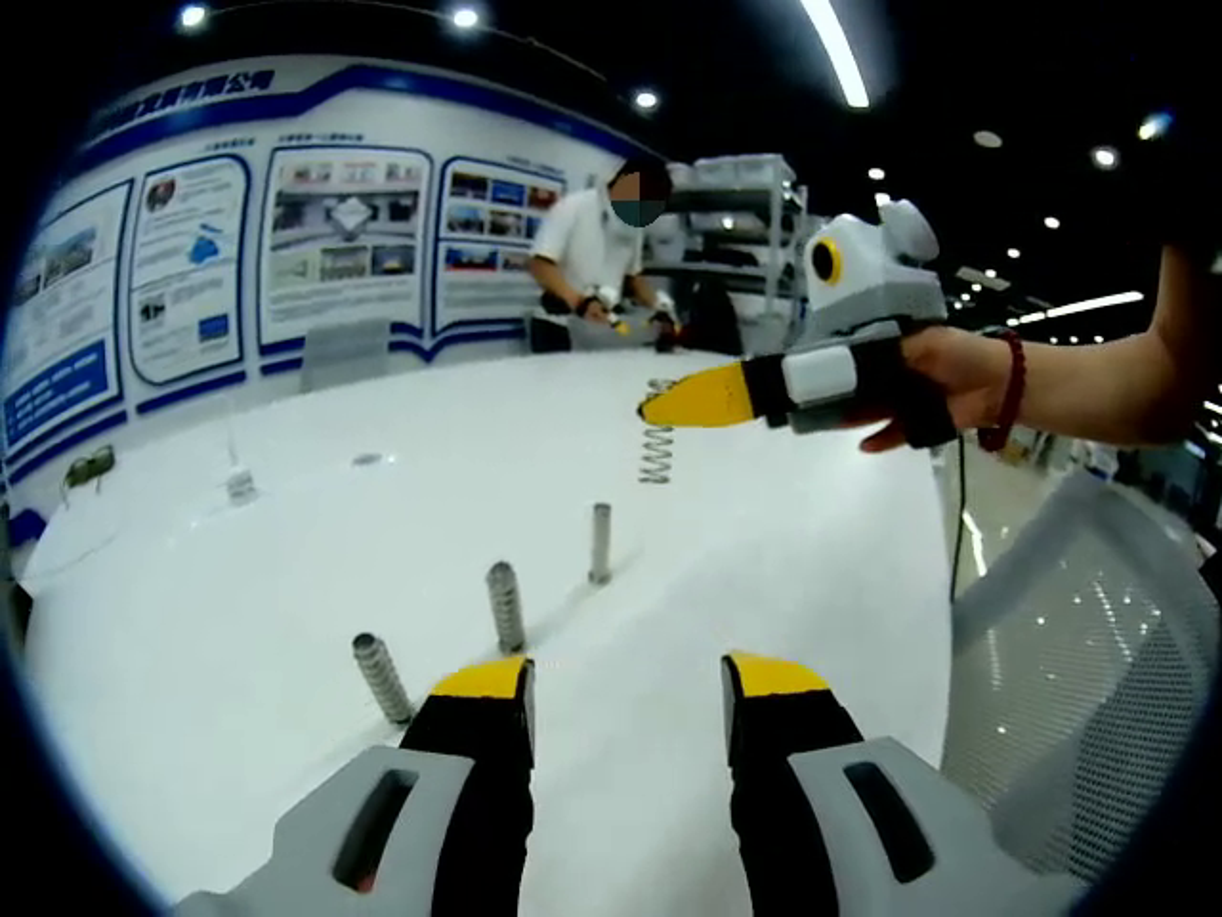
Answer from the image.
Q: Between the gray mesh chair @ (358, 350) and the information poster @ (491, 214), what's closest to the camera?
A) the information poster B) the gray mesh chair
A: B) the gray mesh chair
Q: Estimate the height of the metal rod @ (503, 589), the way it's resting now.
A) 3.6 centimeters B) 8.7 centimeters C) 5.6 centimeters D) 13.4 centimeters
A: C) 5.6 centimeters
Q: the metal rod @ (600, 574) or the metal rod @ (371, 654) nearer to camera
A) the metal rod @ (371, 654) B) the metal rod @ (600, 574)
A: A) the metal rod @ (371, 654)
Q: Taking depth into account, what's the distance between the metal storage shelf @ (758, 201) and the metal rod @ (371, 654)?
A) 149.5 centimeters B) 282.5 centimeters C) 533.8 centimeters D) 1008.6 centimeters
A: B) 282.5 centimeters
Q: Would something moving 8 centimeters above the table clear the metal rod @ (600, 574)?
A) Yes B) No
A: A) Yes
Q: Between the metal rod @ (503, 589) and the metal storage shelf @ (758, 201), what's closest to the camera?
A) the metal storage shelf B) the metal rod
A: B) the metal rod
